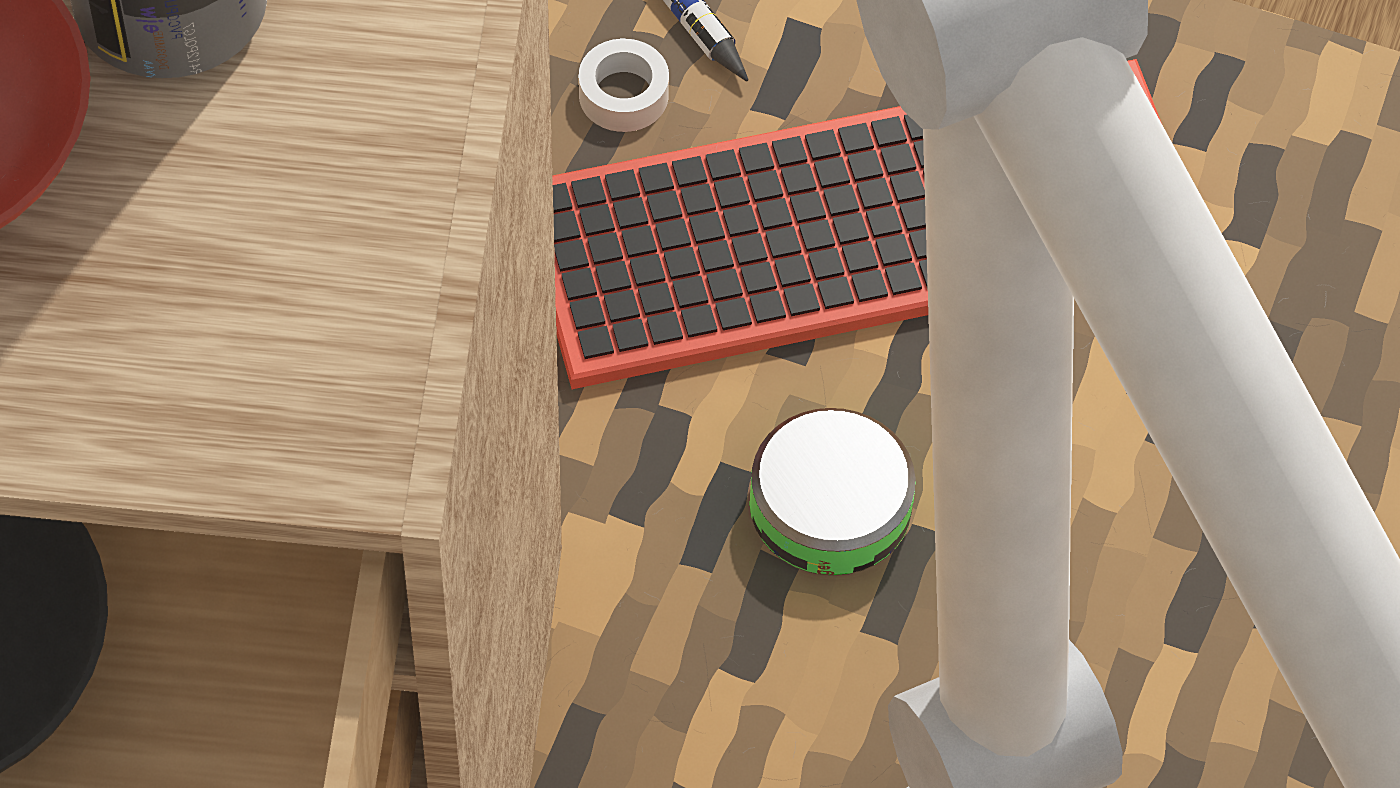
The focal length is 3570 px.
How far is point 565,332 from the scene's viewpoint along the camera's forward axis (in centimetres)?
190.8

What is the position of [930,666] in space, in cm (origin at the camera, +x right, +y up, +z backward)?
(11.8, -13.9, -182.6)

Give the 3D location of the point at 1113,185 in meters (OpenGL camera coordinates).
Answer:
(0.147, 0.074, -1.268)

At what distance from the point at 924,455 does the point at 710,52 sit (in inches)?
10.94

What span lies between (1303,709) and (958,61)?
275mm

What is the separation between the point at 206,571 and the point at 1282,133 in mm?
866

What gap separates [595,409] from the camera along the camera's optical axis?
1900 mm

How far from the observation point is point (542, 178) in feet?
4.954

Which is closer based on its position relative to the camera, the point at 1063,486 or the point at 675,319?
the point at 1063,486

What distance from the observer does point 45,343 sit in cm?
126.1

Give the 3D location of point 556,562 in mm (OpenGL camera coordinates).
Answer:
(-73, -86, -1826)

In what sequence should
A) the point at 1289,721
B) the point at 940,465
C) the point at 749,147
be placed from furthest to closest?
the point at 749,147
the point at 1289,721
the point at 940,465

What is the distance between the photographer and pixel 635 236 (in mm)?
1936

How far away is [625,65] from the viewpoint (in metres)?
2.008

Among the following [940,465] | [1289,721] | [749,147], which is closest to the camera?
[940,465]

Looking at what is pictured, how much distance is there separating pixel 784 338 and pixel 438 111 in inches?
24.39

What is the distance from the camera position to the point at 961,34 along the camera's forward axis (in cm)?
124.8

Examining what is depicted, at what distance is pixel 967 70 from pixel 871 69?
768 mm

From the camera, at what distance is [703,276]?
6.324ft

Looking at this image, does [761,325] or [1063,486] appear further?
[761,325]

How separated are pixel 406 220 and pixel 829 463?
58.9 cm

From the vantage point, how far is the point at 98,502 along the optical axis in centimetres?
122.9

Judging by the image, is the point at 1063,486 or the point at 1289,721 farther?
the point at 1289,721
